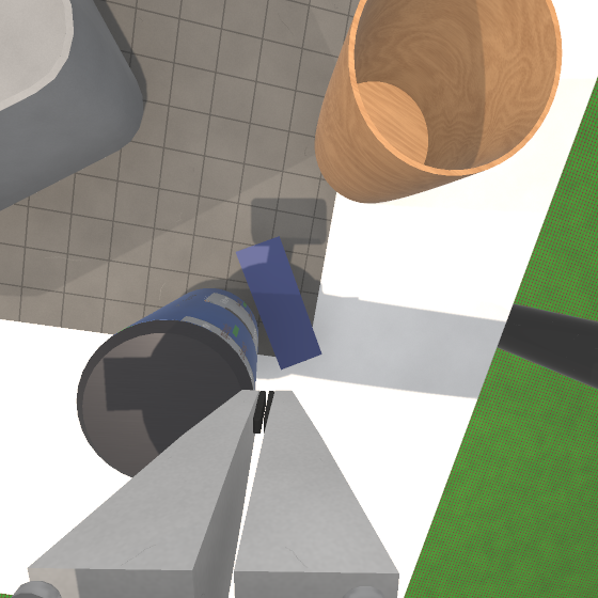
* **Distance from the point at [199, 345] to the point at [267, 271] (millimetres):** 108 mm
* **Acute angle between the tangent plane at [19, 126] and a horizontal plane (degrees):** 90°
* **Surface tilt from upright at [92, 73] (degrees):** 0°
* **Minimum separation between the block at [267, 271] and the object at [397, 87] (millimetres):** 49 mm
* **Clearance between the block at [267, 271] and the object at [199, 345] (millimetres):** 5 mm
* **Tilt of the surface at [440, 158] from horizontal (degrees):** 87°
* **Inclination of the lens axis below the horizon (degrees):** 80°
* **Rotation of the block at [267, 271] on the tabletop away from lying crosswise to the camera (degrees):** 70°
